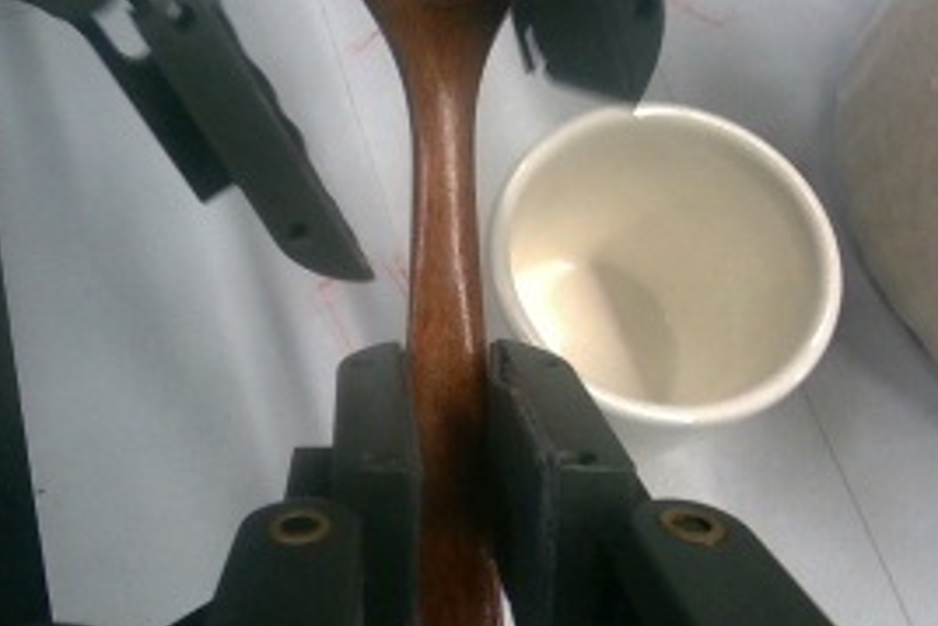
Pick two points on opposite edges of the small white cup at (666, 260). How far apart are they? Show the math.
Physical span ≈ 6.1 cm
Endpoints: (536, 150), (804, 376)
Span in the image = √((804 − 536)² + (376 − 150)²) = 351 px
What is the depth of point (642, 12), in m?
0.096
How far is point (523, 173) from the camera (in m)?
0.140
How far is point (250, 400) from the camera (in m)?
0.199
